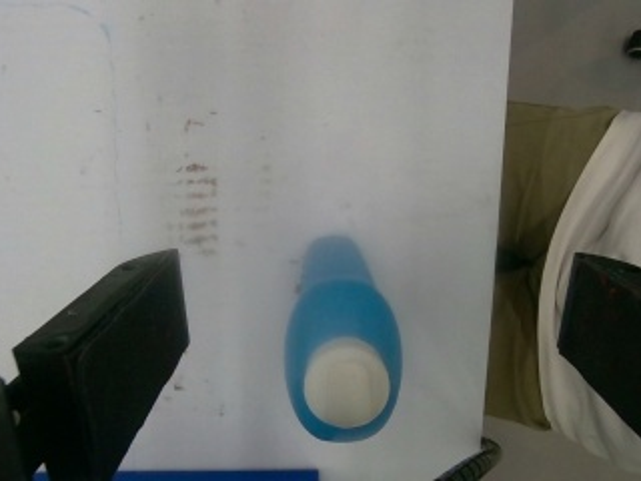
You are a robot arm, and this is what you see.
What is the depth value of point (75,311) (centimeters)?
7.1
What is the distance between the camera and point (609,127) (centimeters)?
42.0
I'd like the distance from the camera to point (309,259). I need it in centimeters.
33.1
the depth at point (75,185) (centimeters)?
33.4
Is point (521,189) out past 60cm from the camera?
No
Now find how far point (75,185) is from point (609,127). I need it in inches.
19.1
